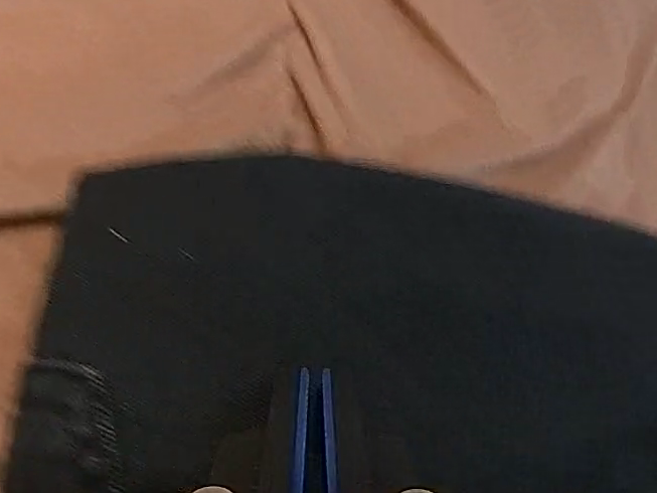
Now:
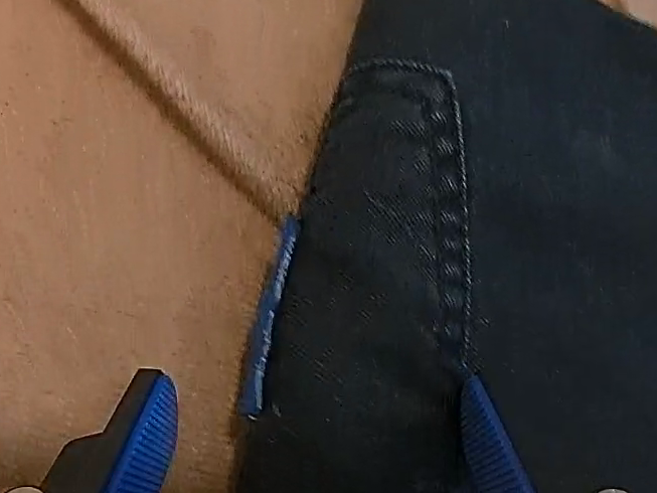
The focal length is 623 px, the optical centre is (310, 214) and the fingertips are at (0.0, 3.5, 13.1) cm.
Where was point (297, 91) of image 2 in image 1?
out of view
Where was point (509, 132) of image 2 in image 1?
[179, 416]
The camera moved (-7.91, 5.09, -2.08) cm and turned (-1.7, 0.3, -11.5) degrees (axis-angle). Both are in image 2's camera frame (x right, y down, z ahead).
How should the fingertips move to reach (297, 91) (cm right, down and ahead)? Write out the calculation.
Same point in image 1: out of view, so can't triangulate
Estimated depth ~ 15.7 cm
Right of the camera = (x - centre x) * depth / focal length = (297 - 310) * 15.7 / 623 = -0.3 cm
Down from the camera = (y - centre y) * depth / focal length = (91 - 214) * 15.7 / 623 = -3.1 cm
Offset = (right, down, depth) - fingertips = (-0.3, -3.1, 15.7) - (0.0, 3.5, 13.1) = (-0.3, -6.6, 2.6) cm
Between the fingers? no
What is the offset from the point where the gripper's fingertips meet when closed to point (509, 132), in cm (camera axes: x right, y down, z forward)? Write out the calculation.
Same point in image 1: (179, 416)
Lens distortion: small
With the camera's turn undone = (179, 416) rotated by (1.7, -0.3, 11.5) degrees = (141, 366)
Parallax in x = 141 - 509 = -368 px
Pixels from centre = 141 - 310 = -169 px
Depth = (focal length * move right - pixels from centre * move ahead) / parallax = (623 * (-7.91) - (-169) * (-2.08)) / (-368) = (-4927.93 - 351.52) / (-368) = -5279.45 / (-368) = 14.3 cm
Right of the camera ~ 4.8 cm
Down from the camera ~ -2.0 cm
Offset = (right, down, depth) - fingertips = (4.8, -2.0, 14.3) - (0.0, 3.5, 13.1) = (4.8, -5.5, 1.2) cm
Between the fingers? no
